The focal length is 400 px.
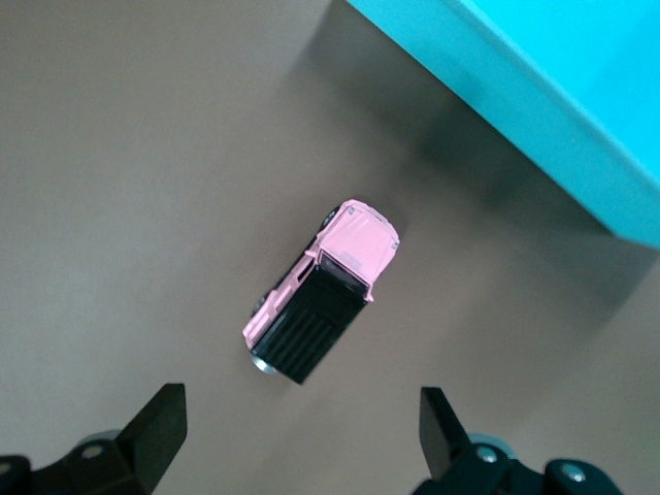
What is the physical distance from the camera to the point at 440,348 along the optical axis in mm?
324

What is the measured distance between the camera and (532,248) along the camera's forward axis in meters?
0.320

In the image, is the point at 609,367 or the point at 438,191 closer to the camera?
the point at 438,191

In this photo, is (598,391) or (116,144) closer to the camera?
(116,144)

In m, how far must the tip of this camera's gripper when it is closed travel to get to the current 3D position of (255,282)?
0.142

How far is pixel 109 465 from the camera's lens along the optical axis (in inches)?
3.95

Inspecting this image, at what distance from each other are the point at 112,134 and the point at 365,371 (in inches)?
9.87

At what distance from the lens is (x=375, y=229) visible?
0.272 metres

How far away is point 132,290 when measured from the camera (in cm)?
28.1

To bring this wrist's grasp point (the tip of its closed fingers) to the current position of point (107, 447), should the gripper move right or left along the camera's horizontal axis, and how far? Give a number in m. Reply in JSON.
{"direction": "left", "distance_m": 0.051}

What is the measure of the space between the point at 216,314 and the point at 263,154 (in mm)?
121

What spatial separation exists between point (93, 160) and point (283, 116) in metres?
0.130

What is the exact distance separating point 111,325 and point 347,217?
0.605ft

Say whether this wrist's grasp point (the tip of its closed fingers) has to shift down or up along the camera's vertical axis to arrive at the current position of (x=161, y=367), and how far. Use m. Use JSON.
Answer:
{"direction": "down", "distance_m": 0.028}

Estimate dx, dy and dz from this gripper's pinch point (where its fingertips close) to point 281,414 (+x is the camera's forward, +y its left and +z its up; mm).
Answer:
(151, 30, -71)

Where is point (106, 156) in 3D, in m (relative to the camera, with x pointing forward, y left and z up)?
(0.263, 0.150, 0.062)

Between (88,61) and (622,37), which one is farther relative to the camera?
(622,37)

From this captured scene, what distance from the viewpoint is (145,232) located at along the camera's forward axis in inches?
10.85

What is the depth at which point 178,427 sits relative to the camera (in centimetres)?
14.4

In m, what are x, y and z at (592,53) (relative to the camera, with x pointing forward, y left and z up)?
(0.299, -0.196, 0.148)

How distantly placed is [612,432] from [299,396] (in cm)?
29.3

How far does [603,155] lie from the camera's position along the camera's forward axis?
210 millimetres

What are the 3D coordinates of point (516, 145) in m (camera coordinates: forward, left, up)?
(0.303, -0.140, 0.079)

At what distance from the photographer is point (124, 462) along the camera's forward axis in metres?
0.105

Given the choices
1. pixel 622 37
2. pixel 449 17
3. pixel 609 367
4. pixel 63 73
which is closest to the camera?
pixel 449 17

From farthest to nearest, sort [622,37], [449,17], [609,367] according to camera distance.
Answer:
[609,367] → [622,37] → [449,17]

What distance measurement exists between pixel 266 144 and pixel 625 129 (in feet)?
0.926
